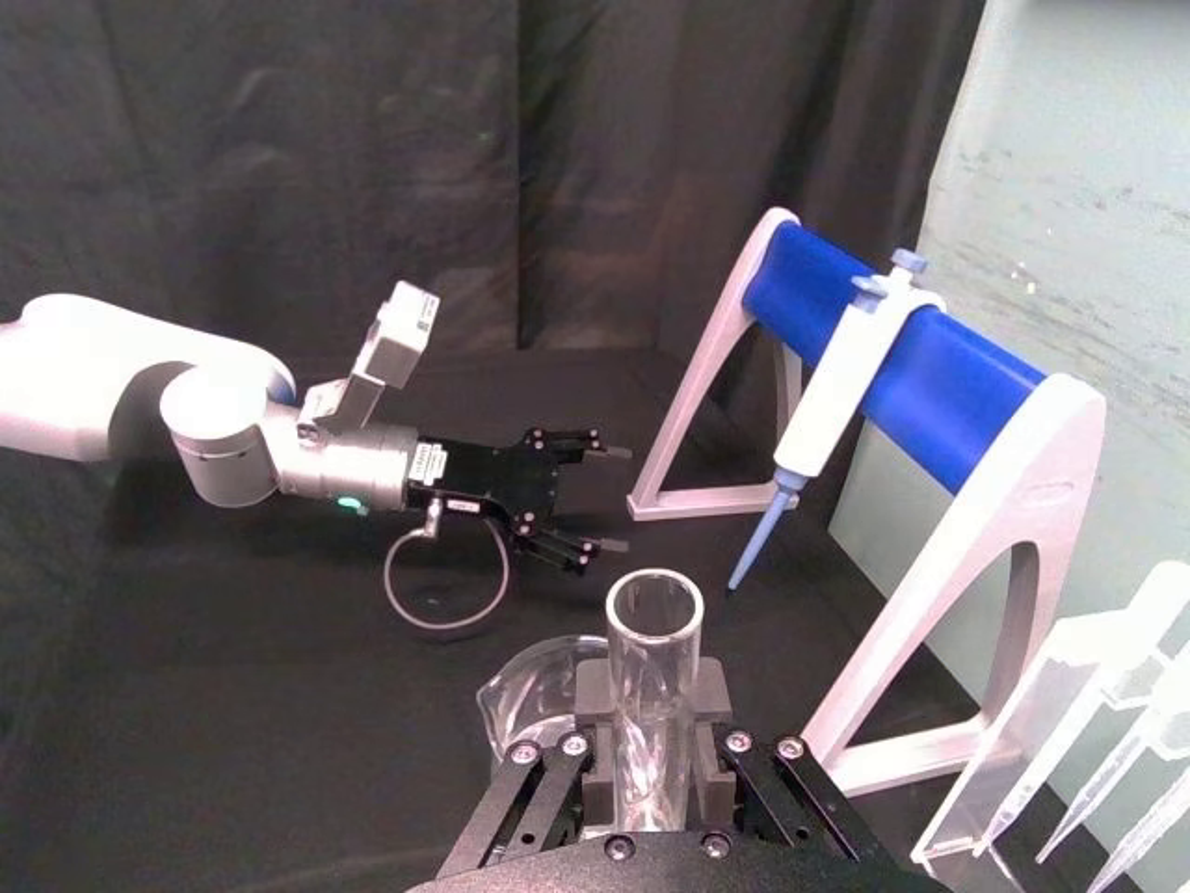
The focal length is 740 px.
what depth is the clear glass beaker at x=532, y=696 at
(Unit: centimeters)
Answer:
36.0 centimeters
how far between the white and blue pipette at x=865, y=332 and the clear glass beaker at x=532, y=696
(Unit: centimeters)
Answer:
25.8 centimeters
